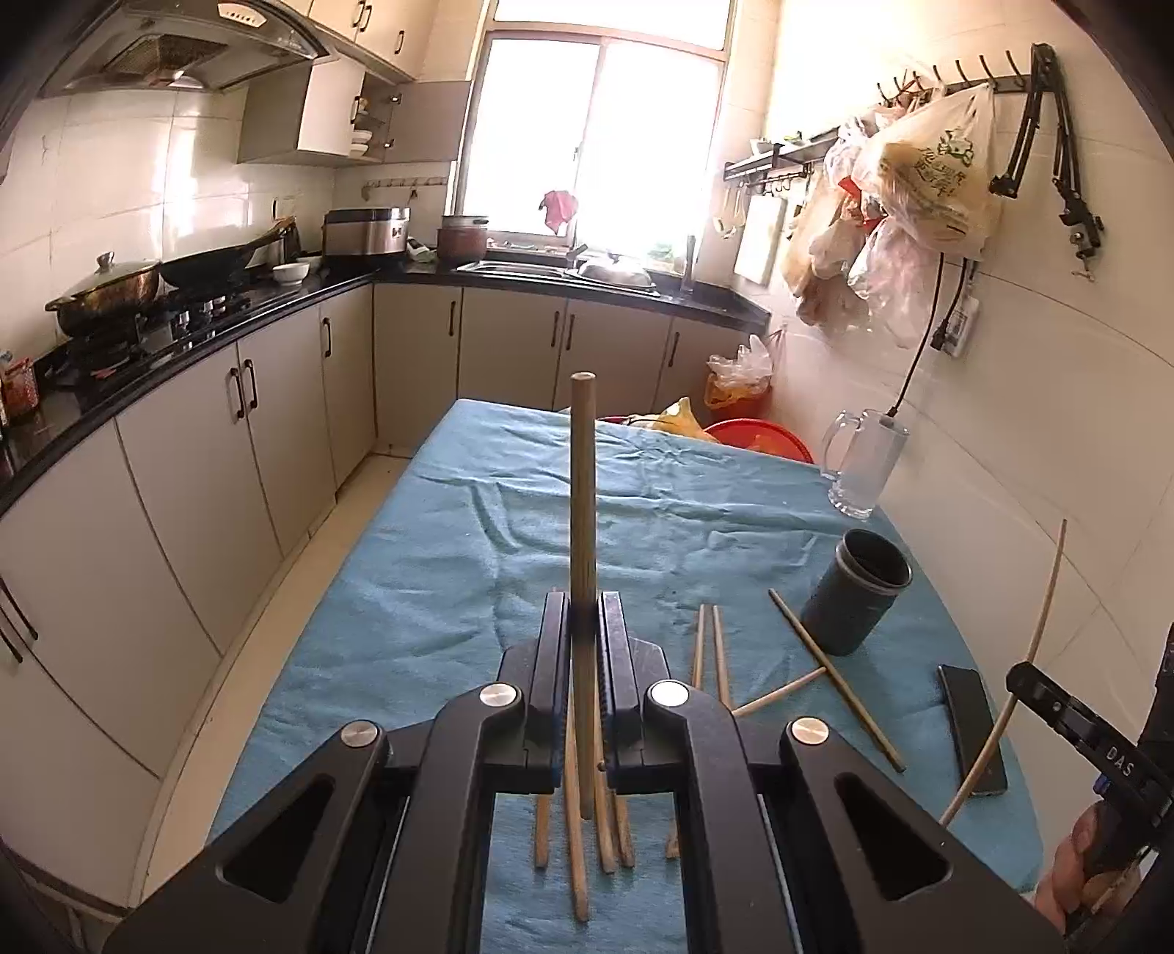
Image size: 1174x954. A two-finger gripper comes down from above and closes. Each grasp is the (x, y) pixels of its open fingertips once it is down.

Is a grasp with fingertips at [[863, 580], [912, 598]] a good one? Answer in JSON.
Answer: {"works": true}

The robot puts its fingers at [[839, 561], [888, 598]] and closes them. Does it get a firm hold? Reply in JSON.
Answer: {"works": false, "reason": "too_narrow"}

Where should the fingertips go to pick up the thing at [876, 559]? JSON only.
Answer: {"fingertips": [[828, 554], [898, 606]]}

